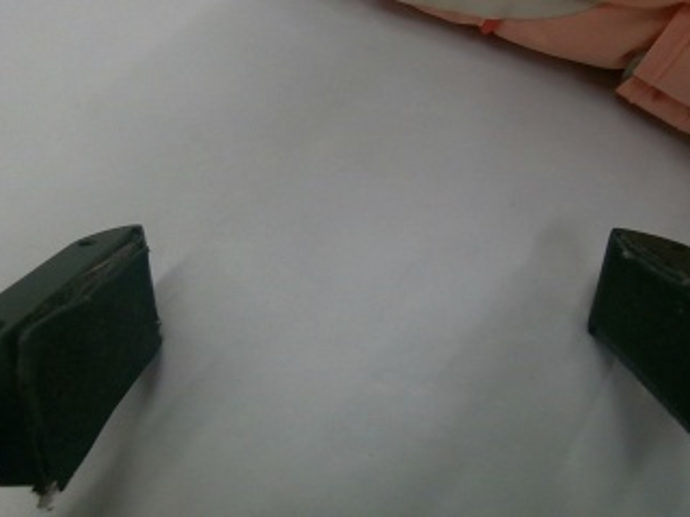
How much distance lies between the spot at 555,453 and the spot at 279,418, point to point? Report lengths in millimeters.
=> Around 54 mm.
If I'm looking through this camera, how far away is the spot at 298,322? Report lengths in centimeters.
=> Around 9.9 cm.
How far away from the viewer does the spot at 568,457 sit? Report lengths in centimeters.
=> Around 9.0 cm.
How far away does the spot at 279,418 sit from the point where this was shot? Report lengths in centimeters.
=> Around 9.1 cm.
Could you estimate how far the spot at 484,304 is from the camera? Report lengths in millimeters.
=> Around 102 mm.
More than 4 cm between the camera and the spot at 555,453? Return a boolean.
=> True
